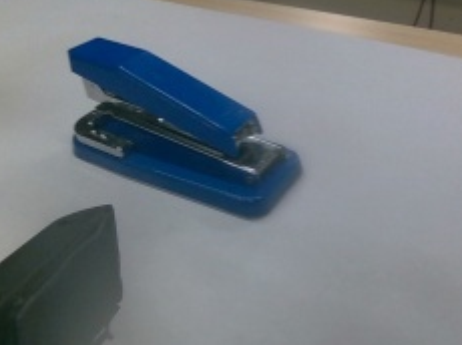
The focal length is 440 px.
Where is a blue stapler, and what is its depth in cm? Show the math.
Pixel: (167, 131)
Opposite edges: (155, 185), (196, 81)
Size in pixels = √((196 − 155)² + (185 − 81)²) = 112 px
Actual size ≈ 5.8 cm
Depth = focal length × actual size ÷ size in pixels = 440 × 5.8 ÷ 112 = 22.8 cm
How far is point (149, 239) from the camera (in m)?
0.203
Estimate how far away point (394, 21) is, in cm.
139.2
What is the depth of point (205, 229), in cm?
20.6
